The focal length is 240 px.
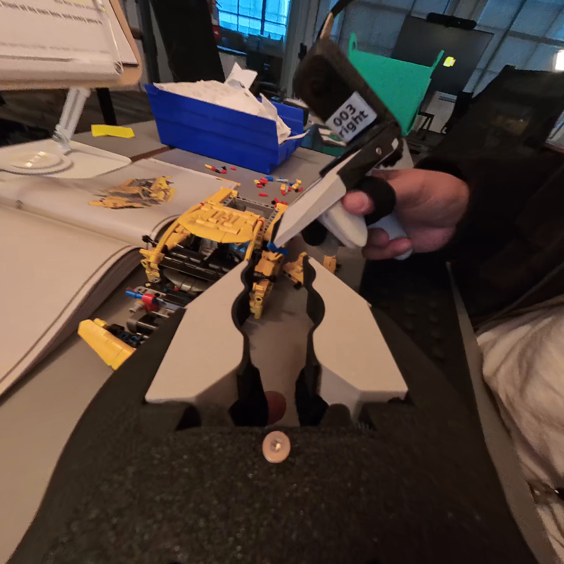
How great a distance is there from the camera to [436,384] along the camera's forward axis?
0.218 ft

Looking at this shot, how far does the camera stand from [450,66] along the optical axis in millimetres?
4649

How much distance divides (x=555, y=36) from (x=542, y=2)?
0.58 metres

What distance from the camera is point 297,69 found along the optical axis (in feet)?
0.67

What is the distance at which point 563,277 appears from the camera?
7.60 inches

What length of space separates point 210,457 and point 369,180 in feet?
0.60

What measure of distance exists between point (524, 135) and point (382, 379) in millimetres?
1256

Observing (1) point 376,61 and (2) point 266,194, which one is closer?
(2) point 266,194

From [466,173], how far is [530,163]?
7.9cm

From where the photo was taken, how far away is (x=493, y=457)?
0.18 metres

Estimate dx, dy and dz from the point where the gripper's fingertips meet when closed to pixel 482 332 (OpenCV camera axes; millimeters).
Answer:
(232, 73, 122)

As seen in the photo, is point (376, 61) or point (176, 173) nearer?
point (176, 173)

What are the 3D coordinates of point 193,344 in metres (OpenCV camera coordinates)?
(-0.029, 0.021, 0.078)

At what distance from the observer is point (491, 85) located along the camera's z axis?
1049 millimetres

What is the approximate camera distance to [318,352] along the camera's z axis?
75 millimetres

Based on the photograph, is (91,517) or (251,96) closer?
(91,517)

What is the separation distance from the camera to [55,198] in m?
0.27

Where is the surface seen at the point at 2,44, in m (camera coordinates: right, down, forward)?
(-0.285, -0.243, 0.242)

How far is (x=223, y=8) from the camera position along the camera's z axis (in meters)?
4.82

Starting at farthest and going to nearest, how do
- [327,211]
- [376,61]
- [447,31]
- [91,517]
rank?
[447,31]
[376,61]
[327,211]
[91,517]

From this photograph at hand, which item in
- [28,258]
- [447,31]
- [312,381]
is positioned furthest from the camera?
[447,31]

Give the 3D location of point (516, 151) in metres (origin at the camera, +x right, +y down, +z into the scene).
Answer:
(0.837, -0.466, 0.843)

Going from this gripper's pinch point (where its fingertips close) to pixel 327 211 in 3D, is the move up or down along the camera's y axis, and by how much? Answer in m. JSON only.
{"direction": "up", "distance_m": 0.035}

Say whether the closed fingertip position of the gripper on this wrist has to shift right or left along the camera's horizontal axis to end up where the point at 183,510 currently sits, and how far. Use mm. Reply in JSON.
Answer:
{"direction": "left", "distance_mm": 17}

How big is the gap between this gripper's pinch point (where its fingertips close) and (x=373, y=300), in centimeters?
14.5

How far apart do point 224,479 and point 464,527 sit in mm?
42

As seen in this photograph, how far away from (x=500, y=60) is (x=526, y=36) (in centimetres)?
38.5
